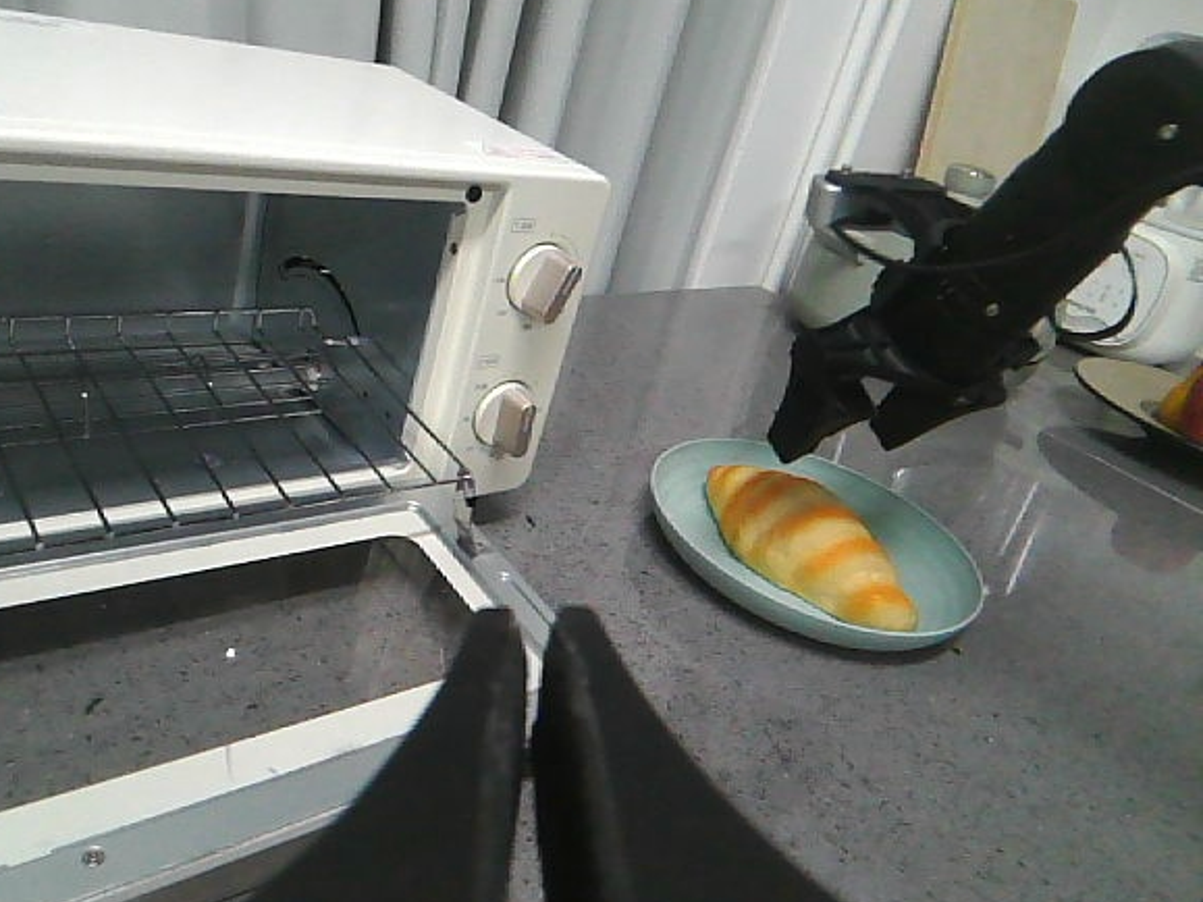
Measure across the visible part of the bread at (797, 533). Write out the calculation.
True span ≈ 13.8 cm
Opposite edges: (707, 479), (910, 601)
Apparent span = sqrt((910 - 707)^2 + (601 - 479)^2) = 237 px
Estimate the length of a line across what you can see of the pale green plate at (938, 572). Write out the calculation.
True span ≈ 19.7 cm
Opposite edges: (653, 467), (967, 624)
Apparent span = sqrt((967 - 653)^2 + (624 - 467)^2) = 351 px
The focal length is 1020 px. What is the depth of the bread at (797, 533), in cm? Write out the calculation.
Distance from the camera = focal length * true span / apparent span = 1020 * 13.8 / 237 = 59.4 cm
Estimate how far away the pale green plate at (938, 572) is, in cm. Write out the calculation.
Distance from the camera = focal length * true span / apparent span = 1020 * 19.7 / 351 = 57.2 cm
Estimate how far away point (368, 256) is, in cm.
53.6
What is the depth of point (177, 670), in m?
0.411
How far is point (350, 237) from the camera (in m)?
0.544
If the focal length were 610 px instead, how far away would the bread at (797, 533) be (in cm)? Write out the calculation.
Distance from the camera = focal length * true span / apparent span = 610 * 13.8 / 237 = 35.5 cm
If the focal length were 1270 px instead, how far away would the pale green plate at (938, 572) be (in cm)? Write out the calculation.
Distance from the camera = focal length * true span / apparent span = 1270 * 19.7 / 351 = 71.3 cm
